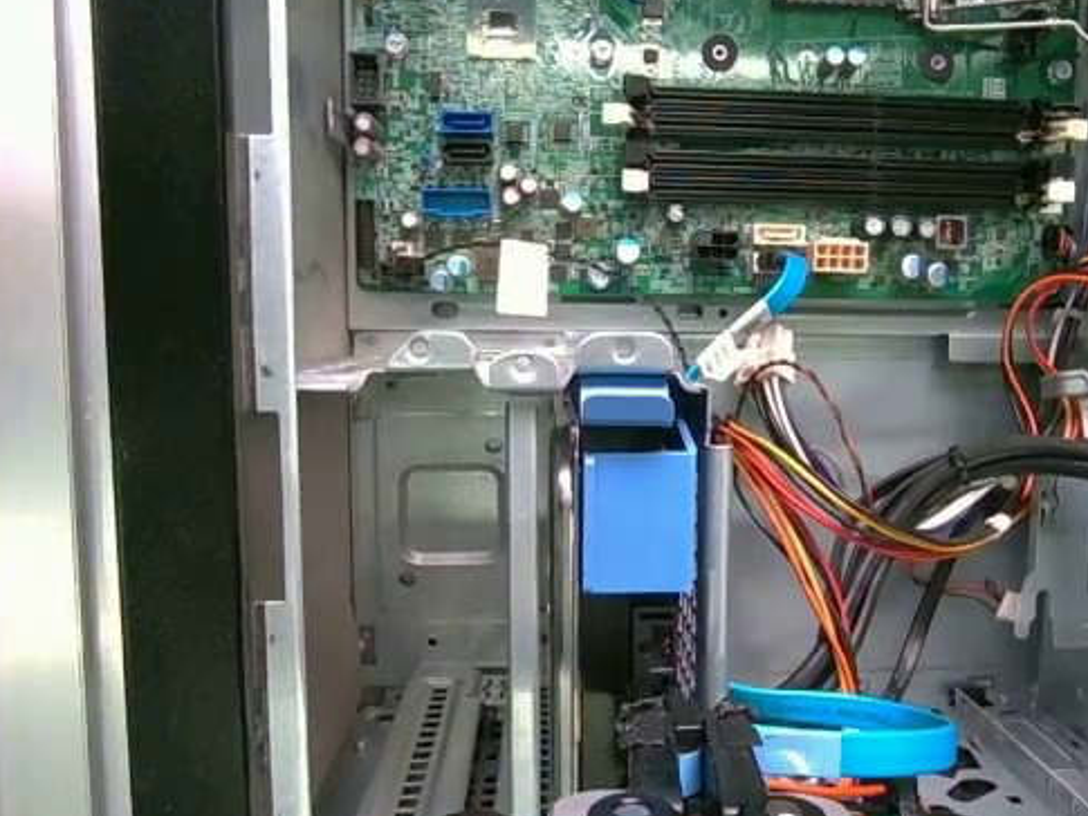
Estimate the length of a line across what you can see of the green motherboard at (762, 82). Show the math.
Physical size: about 24.7 cm
Edge pixels: (348, 82), (1071, 82)
Apparent size = 1071 - 348 = 723 px
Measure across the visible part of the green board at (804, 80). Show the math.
Physical size: about 24.5 cm
Edge pixels: (351, 80), (1071, 80)
Apparent size = 1071 - 351 = 720 px
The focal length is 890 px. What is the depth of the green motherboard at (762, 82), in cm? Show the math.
Distance from the camera = focal length * physical size / apparent size = 890 * 24.7 / 723 = 30.4 cm
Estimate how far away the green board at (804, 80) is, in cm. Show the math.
Distance from the camera = focal length * physical size / apparent size = 890 * 24.5 / 720 = 30.3 cm
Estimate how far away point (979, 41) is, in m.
0.304
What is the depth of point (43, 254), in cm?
13.6
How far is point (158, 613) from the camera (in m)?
0.143
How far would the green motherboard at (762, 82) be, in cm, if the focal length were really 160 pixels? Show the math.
Distance from the camera = focal length * physical size / apparent size = 160 * 24.7 / 723 = 5.5 cm
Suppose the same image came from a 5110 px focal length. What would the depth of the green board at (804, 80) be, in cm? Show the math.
Distance from the camera = focal length * physical size / apparent size = 5110 * 24.5 / 720 = 173.9 cm
